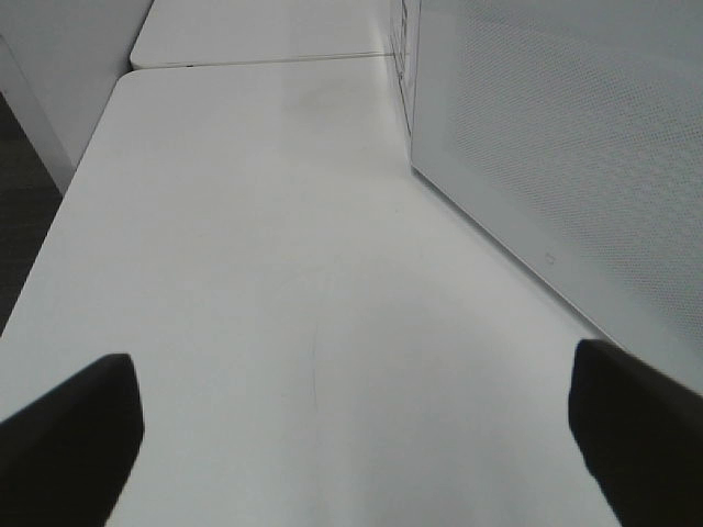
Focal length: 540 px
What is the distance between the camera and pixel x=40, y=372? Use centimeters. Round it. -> The depth is 41 centimeters.
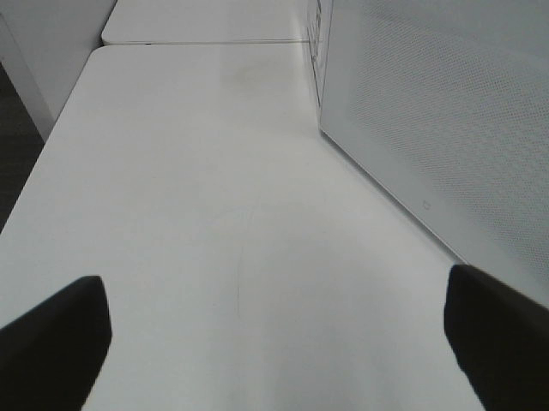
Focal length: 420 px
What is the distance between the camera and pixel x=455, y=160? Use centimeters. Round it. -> The depth is 37 centimeters.
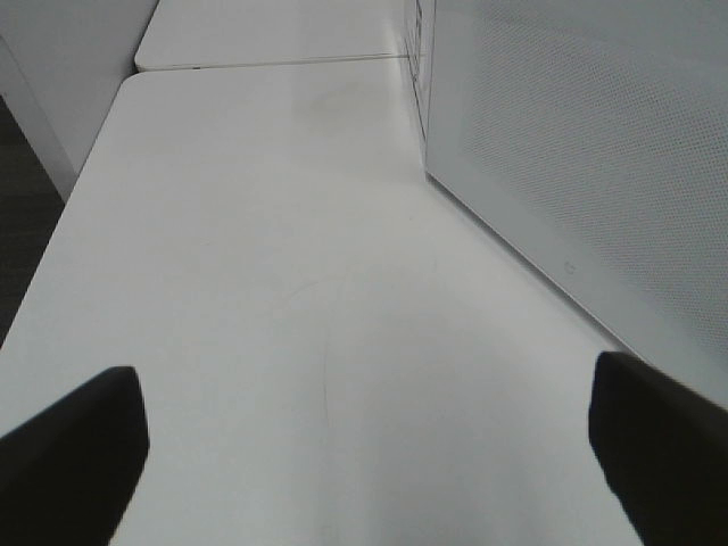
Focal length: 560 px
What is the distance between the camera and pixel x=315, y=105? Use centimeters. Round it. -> The depth is 64 centimeters.
